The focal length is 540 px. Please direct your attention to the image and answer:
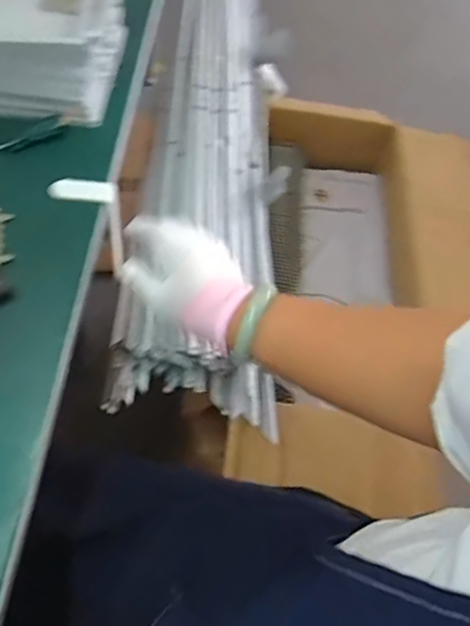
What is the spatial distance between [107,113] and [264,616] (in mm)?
519

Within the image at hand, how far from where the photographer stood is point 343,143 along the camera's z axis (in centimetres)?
100.3

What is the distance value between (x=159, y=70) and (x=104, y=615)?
0.728m

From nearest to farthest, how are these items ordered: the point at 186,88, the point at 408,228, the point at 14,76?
the point at 14,76, the point at 186,88, the point at 408,228

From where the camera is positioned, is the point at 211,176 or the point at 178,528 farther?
the point at 211,176

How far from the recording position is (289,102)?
3.459ft

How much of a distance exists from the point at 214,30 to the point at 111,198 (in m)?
0.522

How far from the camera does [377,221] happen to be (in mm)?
954

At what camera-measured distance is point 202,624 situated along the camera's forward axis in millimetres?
377

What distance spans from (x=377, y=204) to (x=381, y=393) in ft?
2.097

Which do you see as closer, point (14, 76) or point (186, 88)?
point (14, 76)

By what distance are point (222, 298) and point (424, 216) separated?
0.537 meters

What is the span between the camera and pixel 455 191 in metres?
0.867

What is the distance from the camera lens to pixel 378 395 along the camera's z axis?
0.428m

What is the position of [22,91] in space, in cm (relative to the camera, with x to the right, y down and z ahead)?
(-23.3, -24.3, 55.2)

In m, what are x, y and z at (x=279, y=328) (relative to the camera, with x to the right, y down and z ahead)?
(0.035, 0.011, 0.442)

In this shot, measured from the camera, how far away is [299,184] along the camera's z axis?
99.9cm

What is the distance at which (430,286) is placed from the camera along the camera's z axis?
2.537 ft

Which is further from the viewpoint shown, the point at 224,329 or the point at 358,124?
the point at 358,124

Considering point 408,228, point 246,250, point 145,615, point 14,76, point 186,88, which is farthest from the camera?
point 408,228

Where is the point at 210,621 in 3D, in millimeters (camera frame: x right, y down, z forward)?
(-17, 201, 375)

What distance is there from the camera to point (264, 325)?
448 millimetres

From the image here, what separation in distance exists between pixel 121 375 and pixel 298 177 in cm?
56.0
